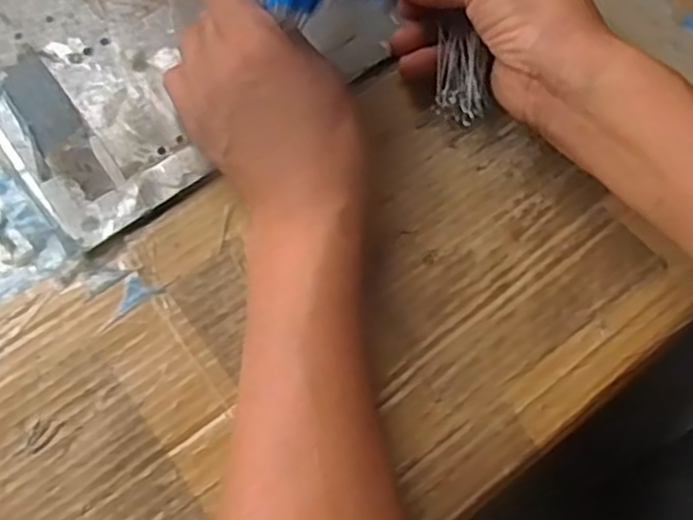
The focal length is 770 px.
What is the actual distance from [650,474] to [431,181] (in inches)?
8.19

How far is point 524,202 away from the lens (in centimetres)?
42.6

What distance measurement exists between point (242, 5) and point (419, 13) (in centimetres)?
11.2

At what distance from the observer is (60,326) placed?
1.264 ft

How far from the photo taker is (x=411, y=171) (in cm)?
42.6

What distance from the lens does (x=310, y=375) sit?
13.00 inches

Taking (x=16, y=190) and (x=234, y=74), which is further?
(x=16, y=190)

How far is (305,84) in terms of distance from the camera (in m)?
0.348

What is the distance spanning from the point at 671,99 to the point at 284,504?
238 mm

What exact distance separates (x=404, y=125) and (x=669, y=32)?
0.178m

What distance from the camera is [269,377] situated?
13.20 inches

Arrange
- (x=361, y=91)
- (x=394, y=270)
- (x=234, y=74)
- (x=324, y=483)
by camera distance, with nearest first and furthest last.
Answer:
(x=324, y=483) < (x=234, y=74) < (x=394, y=270) < (x=361, y=91)

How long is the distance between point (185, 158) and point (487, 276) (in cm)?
17.6

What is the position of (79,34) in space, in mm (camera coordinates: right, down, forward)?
(-160, -135, 441)

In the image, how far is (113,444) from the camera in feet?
1.213

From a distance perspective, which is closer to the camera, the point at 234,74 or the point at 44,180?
the point at 234,74

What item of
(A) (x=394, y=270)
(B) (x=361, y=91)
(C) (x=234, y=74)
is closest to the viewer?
(C) (x=234, y=74)

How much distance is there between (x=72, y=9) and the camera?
44.8 cm

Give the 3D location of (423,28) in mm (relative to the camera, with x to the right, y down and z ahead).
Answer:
(43, -130, 424)

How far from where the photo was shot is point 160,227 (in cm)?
40.7

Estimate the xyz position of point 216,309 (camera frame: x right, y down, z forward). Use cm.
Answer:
(-6.7, 2.5, 39.5)

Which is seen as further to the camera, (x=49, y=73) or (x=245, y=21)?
(x=49, y=73)

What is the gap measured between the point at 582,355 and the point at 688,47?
20.9cm
